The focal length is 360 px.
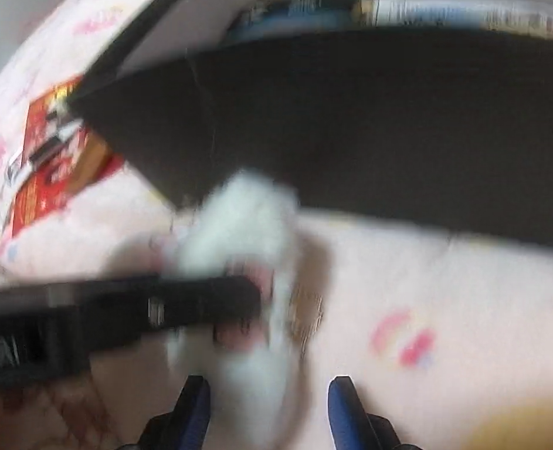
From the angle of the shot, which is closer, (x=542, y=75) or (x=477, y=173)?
(x=542, y=75)

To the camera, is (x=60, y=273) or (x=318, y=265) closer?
(x=318, y=265)

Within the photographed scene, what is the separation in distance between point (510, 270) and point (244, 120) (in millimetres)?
122

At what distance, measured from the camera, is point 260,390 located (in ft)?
0.378

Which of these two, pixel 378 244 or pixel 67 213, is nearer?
pixel 378 244

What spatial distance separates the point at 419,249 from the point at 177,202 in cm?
13.3

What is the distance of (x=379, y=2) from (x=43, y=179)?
13.17 inches

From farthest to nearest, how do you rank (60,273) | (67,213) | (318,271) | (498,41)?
1. (67,213)
2. (60,273)
3. (318,271)
4. (498,41)

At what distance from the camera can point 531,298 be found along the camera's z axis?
0.114 meters

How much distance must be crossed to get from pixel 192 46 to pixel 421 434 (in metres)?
0.252

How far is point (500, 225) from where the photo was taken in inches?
5.31

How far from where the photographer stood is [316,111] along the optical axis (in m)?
0.124

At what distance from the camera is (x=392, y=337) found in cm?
12.4

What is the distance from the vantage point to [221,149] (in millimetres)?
156

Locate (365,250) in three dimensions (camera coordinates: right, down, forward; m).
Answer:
(0.038, 0.011, 0.153)

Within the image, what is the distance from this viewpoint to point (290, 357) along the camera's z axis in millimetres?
123

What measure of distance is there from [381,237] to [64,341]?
13.1 cm

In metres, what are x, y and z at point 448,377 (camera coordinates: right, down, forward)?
(0.061, 0.050, 0.107)

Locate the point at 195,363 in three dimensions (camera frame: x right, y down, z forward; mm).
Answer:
(-29, 49, 121)

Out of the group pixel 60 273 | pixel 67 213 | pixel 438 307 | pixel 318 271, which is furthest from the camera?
pixel 67 213

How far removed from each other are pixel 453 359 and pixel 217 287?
0.281ft

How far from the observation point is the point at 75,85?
5.81 inches

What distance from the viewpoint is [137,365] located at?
0.160 metres
